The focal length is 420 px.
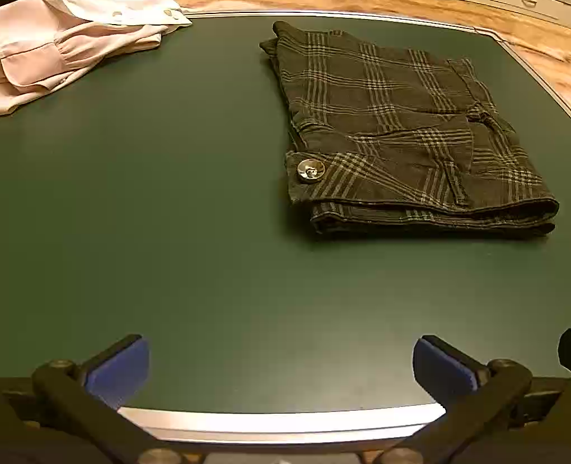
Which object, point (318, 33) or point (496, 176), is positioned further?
point (318, 33)

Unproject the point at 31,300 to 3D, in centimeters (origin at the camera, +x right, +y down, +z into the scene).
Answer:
(-15.9, 4.2, 22.2)

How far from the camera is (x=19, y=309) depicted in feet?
0.711

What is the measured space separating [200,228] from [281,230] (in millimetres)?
52

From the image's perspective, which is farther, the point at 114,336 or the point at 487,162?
the point at 487,162

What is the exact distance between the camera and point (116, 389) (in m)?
0.105

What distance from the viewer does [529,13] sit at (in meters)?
1.689

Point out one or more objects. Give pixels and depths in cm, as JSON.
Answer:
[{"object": "plaid shorts", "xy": [401, 129], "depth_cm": 30.9}, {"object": "green mat", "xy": [110, 213], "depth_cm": 27.2}]

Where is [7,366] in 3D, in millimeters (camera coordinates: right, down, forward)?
(-160, 77, 191)

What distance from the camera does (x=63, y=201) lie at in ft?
0.920

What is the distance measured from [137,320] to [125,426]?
0.525 ft

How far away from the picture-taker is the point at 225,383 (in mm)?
195

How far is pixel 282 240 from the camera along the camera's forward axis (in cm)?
25.8

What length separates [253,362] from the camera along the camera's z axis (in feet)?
0.666

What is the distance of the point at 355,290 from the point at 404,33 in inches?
17.33

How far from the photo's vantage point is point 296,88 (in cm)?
36.3

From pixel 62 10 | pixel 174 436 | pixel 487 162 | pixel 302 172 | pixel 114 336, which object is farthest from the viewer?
pixel 62 10

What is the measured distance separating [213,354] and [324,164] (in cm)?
13.2
